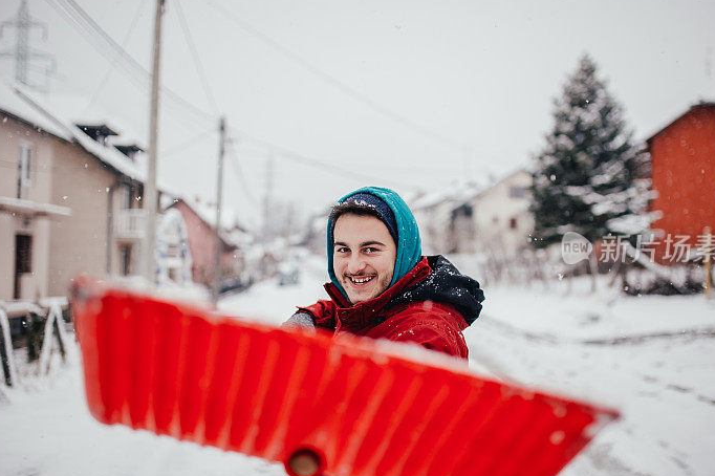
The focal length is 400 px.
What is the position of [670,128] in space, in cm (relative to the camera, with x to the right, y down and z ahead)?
(1242, -434, 1532)

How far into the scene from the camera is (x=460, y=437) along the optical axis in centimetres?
64

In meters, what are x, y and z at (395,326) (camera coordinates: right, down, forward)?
(0.10, 0.24, 1.05)

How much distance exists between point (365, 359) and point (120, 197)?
5372 millimetres

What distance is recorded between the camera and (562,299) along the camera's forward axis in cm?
1386

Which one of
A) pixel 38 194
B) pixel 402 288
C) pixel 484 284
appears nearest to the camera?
pixel 402 288

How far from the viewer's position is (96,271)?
3.92 m

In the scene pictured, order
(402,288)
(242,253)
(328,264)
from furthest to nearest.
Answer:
(242,253)
(328,264)
(402,288)

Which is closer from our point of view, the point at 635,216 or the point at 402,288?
the point at 402,288

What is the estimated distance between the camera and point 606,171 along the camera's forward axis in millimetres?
16940

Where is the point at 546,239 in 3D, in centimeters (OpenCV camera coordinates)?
(889, 8, 1825)

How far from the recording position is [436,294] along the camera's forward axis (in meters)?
1.24

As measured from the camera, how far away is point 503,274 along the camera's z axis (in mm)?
18783

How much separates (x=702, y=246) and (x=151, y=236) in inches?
508

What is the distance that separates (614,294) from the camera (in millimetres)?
12597

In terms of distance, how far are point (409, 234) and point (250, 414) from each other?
0.92 metres

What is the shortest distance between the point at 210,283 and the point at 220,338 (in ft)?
66.3

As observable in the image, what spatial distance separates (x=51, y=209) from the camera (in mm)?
3866

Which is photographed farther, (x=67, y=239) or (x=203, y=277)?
(x=203, y=277)

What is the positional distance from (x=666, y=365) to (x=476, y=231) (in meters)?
26.2

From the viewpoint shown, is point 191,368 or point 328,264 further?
point 328,264

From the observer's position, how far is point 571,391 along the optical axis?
60 cm

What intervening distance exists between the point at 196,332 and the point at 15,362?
5.89 m
